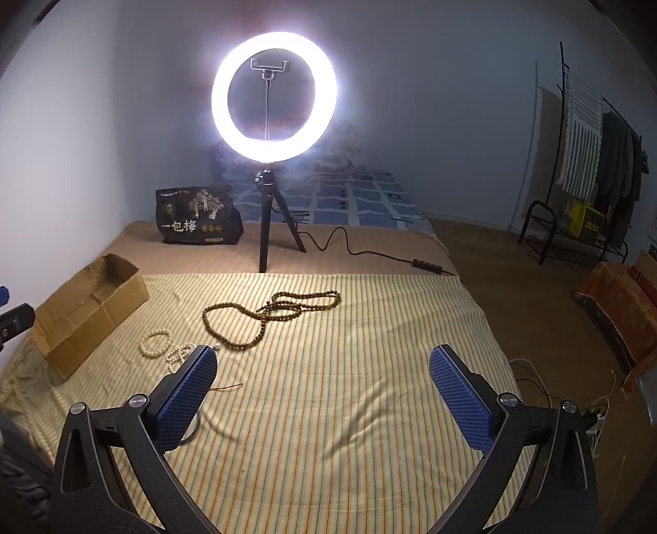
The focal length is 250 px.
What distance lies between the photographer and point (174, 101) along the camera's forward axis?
2.362 feet

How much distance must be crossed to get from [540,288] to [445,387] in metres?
1.570

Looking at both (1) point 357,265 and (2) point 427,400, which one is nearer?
(2) point 427,400

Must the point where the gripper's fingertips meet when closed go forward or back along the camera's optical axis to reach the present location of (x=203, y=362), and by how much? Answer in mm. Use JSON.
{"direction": "back", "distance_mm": 37}

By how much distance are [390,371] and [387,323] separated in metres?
0.092

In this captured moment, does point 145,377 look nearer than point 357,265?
Yes

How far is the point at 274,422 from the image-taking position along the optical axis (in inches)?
9.73

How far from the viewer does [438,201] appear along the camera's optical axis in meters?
1.669

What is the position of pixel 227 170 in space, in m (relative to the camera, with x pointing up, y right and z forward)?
(0.530, -0.499, 1.170)

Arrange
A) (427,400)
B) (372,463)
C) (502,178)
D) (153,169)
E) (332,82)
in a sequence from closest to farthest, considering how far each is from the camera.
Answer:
(372,463), (427,400), (332,82), (153,169), (502,178)

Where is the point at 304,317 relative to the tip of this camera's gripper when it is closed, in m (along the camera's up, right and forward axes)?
(-0.033, -0.030, 0.263)

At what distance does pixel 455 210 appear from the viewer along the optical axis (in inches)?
66.59

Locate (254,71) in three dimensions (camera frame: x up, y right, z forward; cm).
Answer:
(37.4, -12.8, 34.7)

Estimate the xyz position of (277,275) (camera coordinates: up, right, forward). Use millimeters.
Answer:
(-5, -88, 483)

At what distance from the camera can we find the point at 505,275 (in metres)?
1.170

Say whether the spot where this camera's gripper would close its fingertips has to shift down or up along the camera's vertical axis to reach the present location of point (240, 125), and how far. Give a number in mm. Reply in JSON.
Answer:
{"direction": "up", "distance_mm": 320}

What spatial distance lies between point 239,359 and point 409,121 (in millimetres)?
1686

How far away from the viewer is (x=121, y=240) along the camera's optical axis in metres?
0.592

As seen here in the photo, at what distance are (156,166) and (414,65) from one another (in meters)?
1.611

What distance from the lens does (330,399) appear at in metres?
0.277

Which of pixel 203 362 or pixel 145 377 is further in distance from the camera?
pixel 145 377

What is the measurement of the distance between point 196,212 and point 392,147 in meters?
1.396

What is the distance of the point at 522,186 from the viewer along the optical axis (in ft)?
4.822

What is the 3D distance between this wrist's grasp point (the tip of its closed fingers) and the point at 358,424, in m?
0.185

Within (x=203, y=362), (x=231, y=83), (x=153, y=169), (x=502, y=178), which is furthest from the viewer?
(x=502, y=178)

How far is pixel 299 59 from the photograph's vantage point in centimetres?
30.9

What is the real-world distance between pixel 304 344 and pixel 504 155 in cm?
198.4
